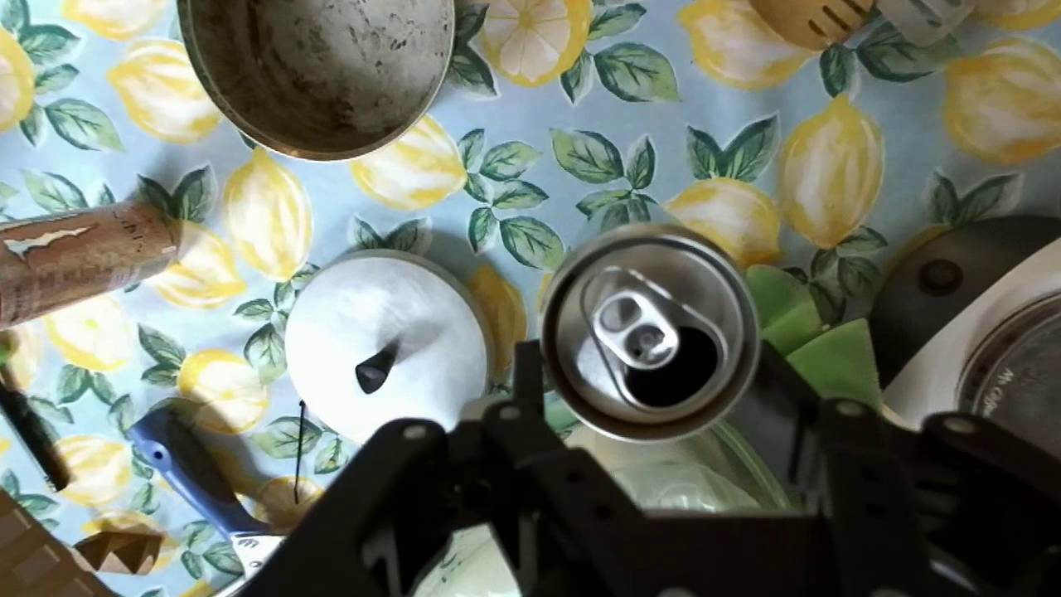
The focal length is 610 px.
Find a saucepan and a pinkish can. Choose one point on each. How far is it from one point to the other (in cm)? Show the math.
Saucepan: pixel (323, 65), depth ≈ 40.6 cm
Pinkish can: pixel (83, 262), depth ≈ 37.2 cm
Offset across the image ≈ 19.0 cm
Depth offset = 40.6 - 37.2 = 3.4 cm
Total distance = √(offset across the image² + depth offset²) = √(19.0² + 3.4²) = 19.3 cm
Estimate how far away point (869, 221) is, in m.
0.40
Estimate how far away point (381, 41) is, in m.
0.40
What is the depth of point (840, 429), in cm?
11.6
